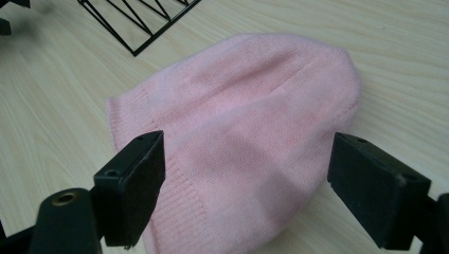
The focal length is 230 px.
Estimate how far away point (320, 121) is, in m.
0.163
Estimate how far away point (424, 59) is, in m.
0.194
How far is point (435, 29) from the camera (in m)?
0.203
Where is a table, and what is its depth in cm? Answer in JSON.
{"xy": [402, 69], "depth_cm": 19.6}
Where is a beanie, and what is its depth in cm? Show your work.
Location: (238, 132)
Edges: (217, 44), (274, 236)
Span in pixels = √((274 - 217)² + (236 - 44)²) = 200 px
True span ≈ 15.8 cm
Distance = focal length × true span / span in pixels = 230 × 15.8 / 200 = 18.2 cm
